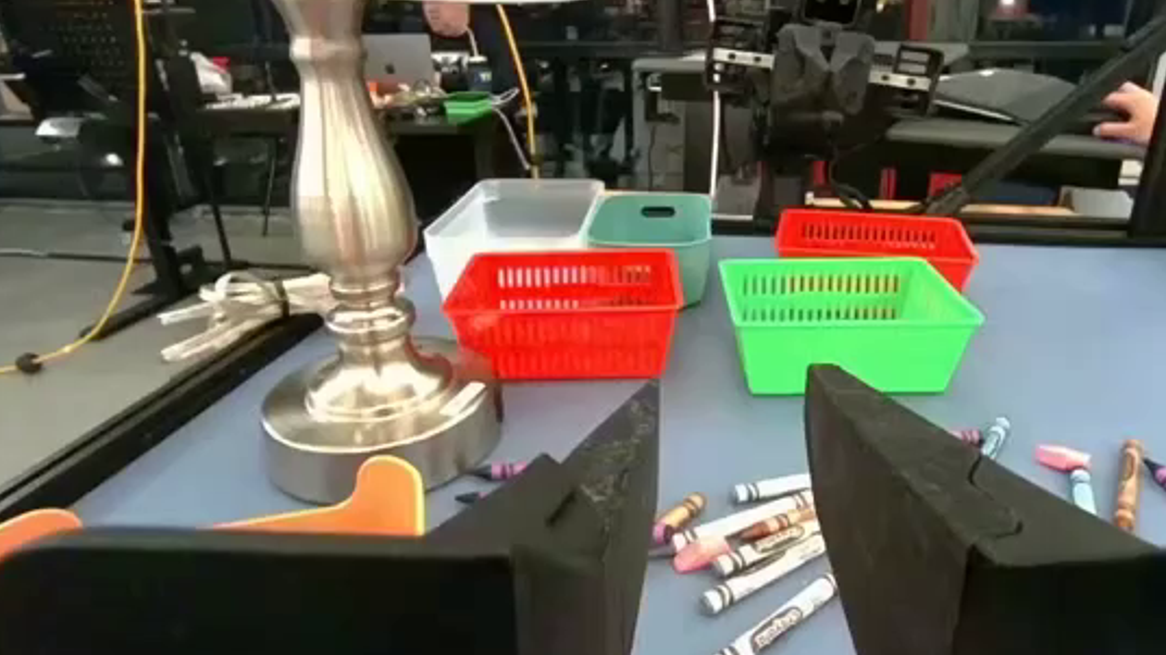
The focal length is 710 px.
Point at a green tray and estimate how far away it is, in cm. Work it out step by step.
Position in the image: (906, 329)
Opposite edges: (736, 326), (977, 326)
Apparent span = 977 - 736 = 241 px
True span: about 14.3 cm
Distance from the camera = focal length * true span / apparent span = 710 * 14.3 / 241 = 42.1 cm
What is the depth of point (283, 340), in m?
0.501
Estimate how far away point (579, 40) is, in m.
3.045
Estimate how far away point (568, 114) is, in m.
3.247
